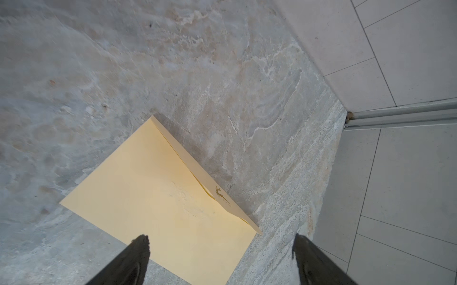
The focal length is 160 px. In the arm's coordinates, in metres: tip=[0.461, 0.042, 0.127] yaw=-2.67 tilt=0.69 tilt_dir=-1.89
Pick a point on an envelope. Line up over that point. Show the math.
Envelope: pixel (150, 192)
Where the gripper would land: (171, 199)
Error right in the picture: about -0.023 m
Error up in the picture: about 0.010 m
Picture right, in the arm's axes = (cos(yaw), sin(yaw)) = (cos(-2.67), sin(-2.67)) = (-0.891, -0.454)
Picture up, in the arm's axes = (-sin(yaw), cos(yaw)) = (0.454, -0.891)
Move = error right * picture right + error up * picture up = -0.023 * (-0.891, -0.454) + 0.010 * (0.454, -0.891) = (0.025, 0.002) m
New position = tip + move = (0.461, 0.042) + (0.025, 0.002) = (0.486, 0.044) m
Length of the move = sqrt(0.025^2 + 0.002^2) = 0.025 m
Lined up to begin with (within 0.02 m)? 0.025 >= 0.02, so no
